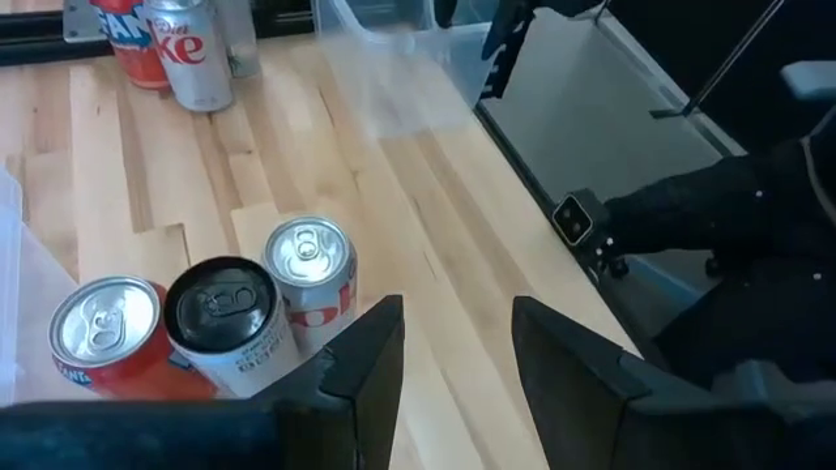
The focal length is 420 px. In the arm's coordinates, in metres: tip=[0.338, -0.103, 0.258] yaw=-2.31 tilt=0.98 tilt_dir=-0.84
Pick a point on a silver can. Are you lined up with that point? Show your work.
Silver can: at (187, 37)
Going straight down, the gripper lands at: (389, 465)
Error right in the image ≈ -0.222 m
Error up in the image ≈ 0.355 m
Image right, in the arm's axes = (cos(yaw), sin(yaw)) = (cos(-2.31), sin(-2.31)) = (-0.674, -0.739)
Image up, in the arm's axes = (-sin(yaw), cos(yaw)) = (0.739, -0.674)
Move = error right · image right + error up · image up = -0.222 · (-0.674, -0.739) + 0.355 · (0.739, -0.674) = (0.412, -0.075) m
Goal = tip + move = (0.338, -0.103) + (0.412, -0.075) = (0.750, -0.178) m
Distance to move = √(0.412² + (-0.075)²) = 0.419 m
Lined up (within 0.02 m)? 0.419 ≥ 0.02, so no
